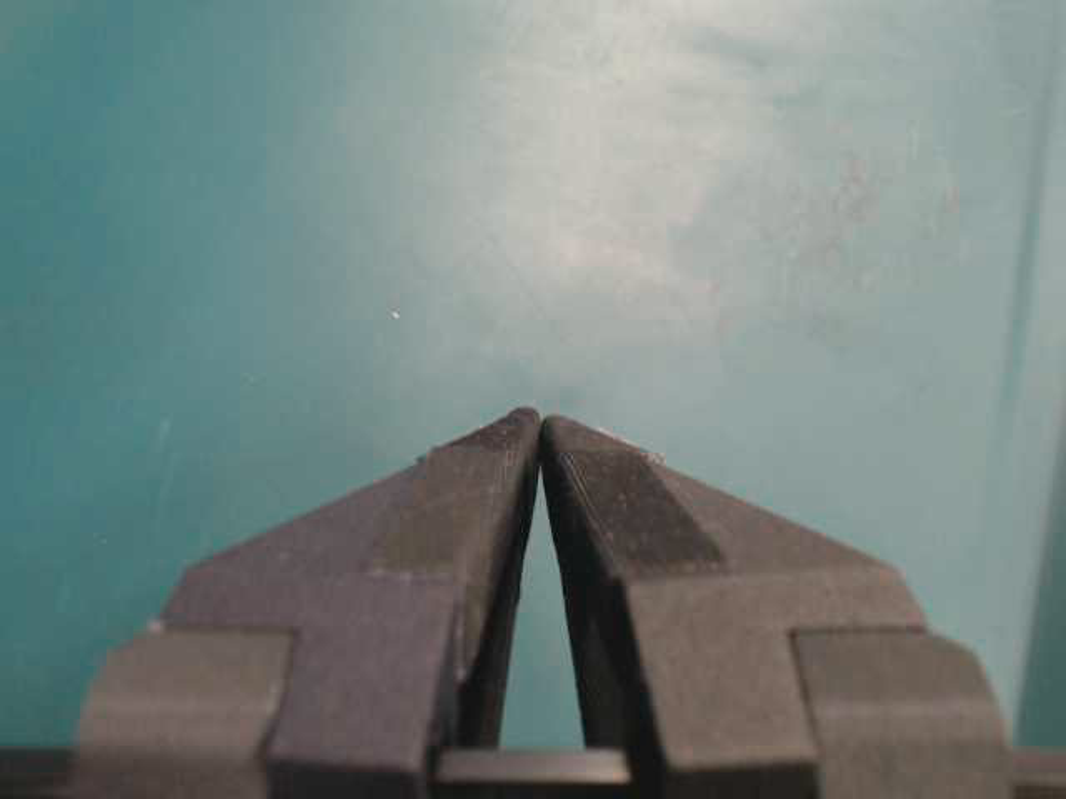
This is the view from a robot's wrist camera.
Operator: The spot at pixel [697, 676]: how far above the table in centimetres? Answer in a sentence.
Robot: The spot at pixel [697, 676] is 11.9 centimetres above the table.
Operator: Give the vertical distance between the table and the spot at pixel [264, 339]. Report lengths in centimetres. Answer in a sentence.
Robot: The spot at pixel [264, 339] is 0.0 centimetres above the table.
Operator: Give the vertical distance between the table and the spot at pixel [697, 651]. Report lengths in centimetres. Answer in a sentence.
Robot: Measured up from the table, the spot at pixel [697, 651] is at 11.8 centimetres.
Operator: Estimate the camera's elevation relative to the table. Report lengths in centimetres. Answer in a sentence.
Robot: The camera is 17.5 centimetres above the table.
